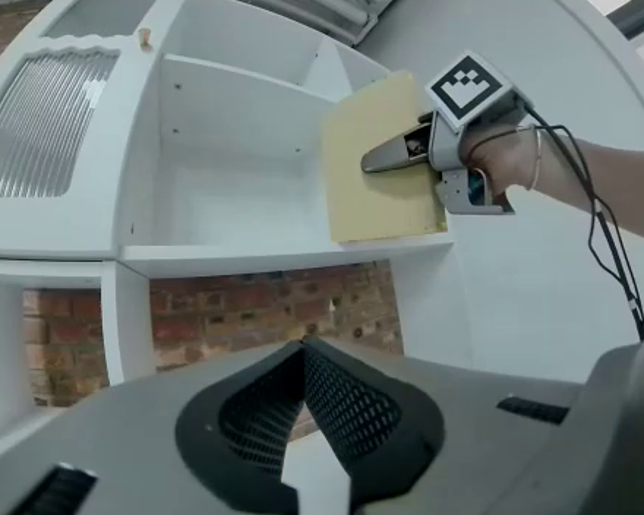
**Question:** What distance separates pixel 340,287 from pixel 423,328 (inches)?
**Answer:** 11.6 inches

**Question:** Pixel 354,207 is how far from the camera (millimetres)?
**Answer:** 299 millimetres

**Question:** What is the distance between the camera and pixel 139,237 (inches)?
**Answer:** 10.5 inches

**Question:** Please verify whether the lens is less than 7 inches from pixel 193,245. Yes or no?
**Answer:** no

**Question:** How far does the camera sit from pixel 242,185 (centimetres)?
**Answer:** 51.3 centimetres

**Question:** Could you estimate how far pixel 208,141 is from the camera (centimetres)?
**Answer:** 44.3 centimetres

